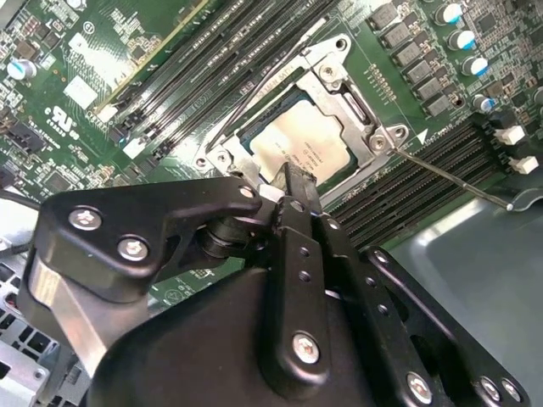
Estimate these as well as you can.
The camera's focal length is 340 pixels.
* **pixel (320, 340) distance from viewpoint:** 7 centimetres
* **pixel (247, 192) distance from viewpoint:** 12 centimetres
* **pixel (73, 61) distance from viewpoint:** 17 centimetres
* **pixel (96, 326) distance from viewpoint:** 6 centimetres
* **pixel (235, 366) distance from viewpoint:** 6 centimetres
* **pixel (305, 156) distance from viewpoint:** 18 centimetres
